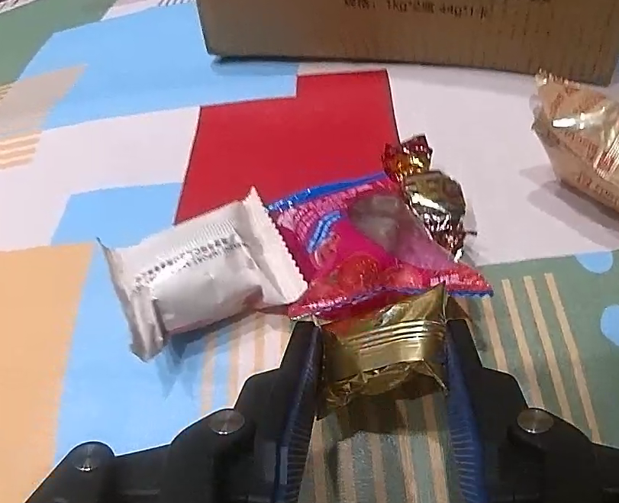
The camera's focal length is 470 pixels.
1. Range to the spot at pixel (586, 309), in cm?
Its depth is about 14.4 cm.
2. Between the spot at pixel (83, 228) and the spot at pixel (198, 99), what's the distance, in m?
Around 0.093 m, point to point.
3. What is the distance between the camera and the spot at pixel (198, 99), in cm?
23.7 cm.
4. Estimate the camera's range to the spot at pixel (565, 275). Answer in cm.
That's 15.4 cm.
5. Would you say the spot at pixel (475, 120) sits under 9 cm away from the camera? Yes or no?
no
